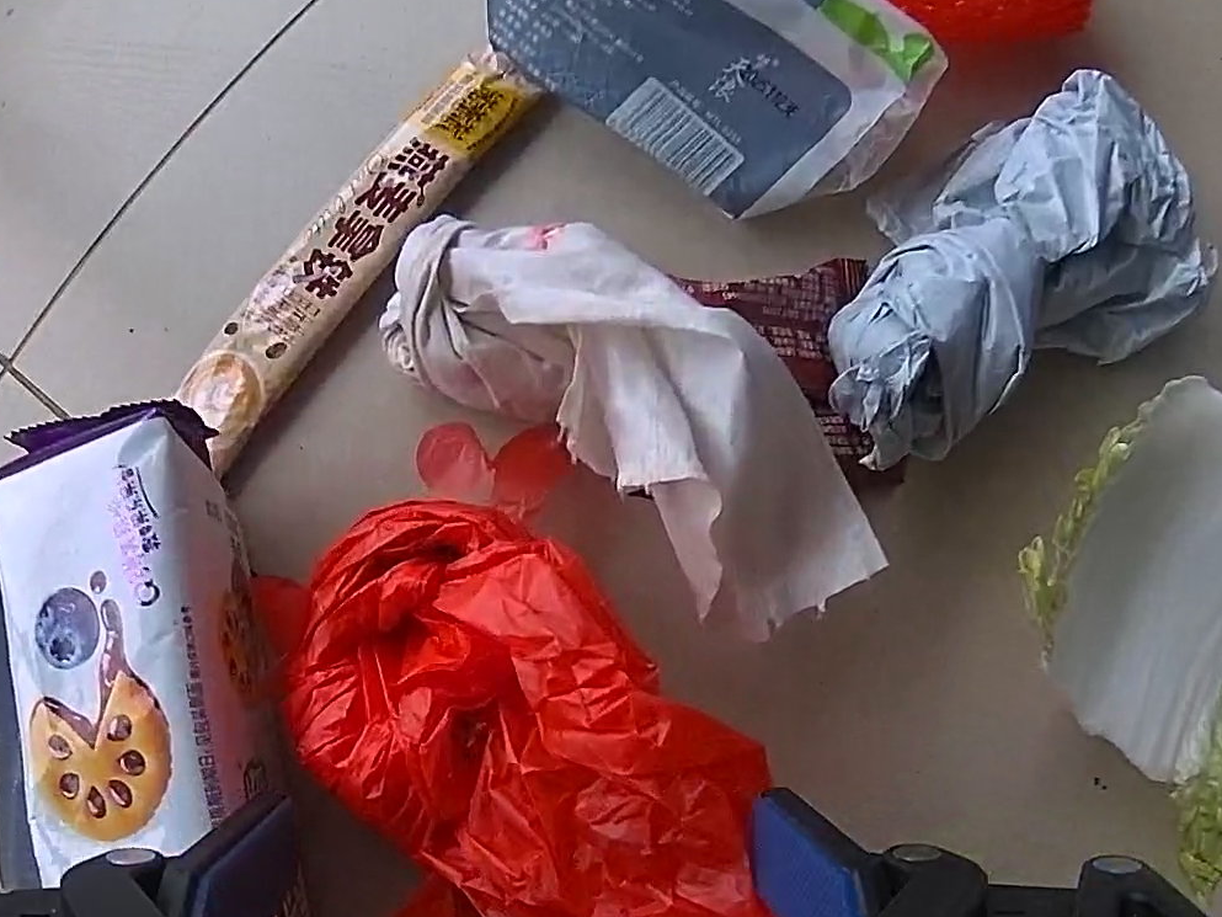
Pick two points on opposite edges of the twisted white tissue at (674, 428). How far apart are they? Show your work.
Actual size ≈ 11.6 cm
Opposite edges: (425, 222), (859, 582)
Size in pixels = √((859 - 425)² + (582 - 222)²) = 564 px
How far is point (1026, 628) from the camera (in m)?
0.200
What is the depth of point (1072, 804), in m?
0.194
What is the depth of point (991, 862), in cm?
19.6
